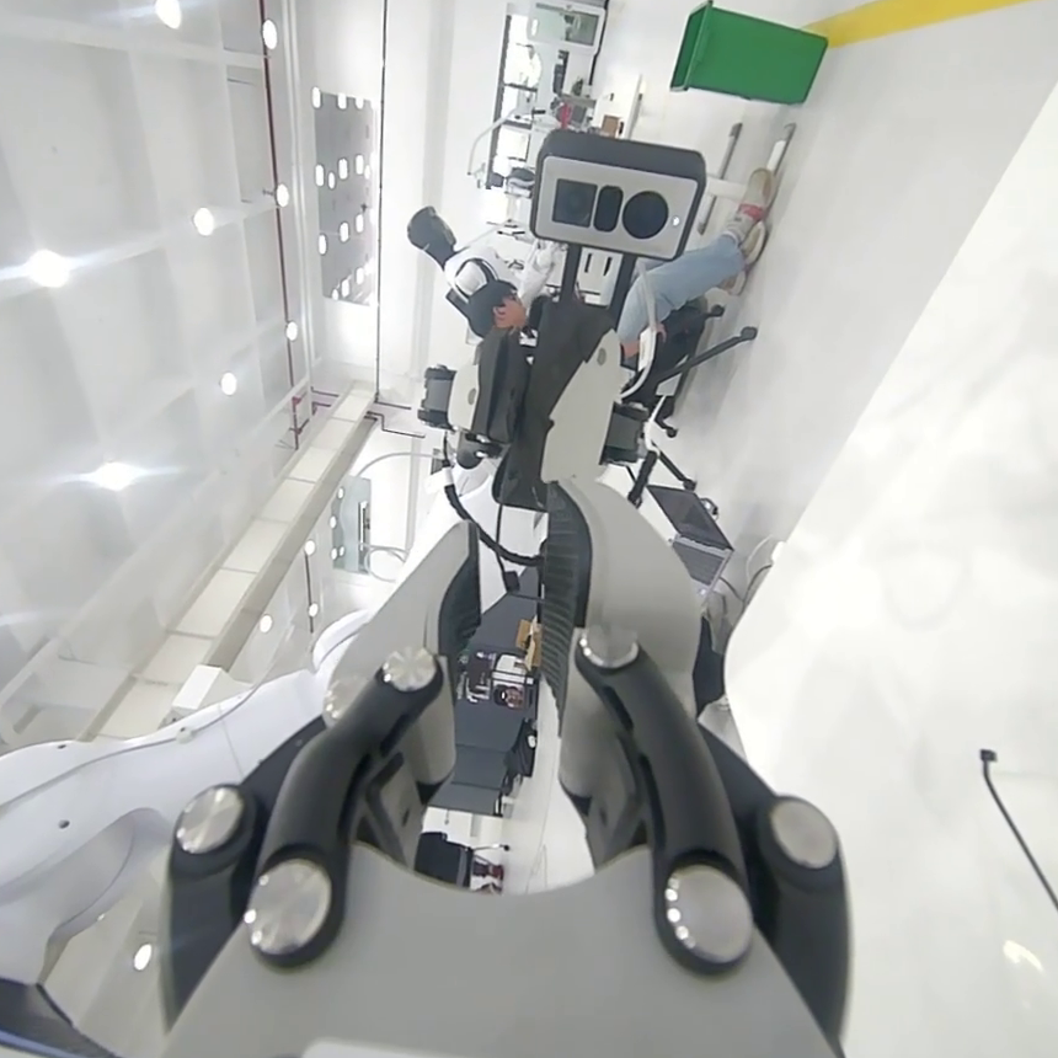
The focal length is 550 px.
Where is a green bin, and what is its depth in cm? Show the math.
Pixel: (737, 54)
Opposite edges: (682, 43), (812, 80)
Size in pixels = √((812 − 682)² + (80 − 43)²) = 135 px
Physical size ≈ 48.5 cm
Depth = focal length × physical size / size in pixels = 550 × 48.5 / 135 = 197.6 cm
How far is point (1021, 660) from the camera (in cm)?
26.0
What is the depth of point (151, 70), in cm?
426.1
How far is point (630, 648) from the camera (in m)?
0.086
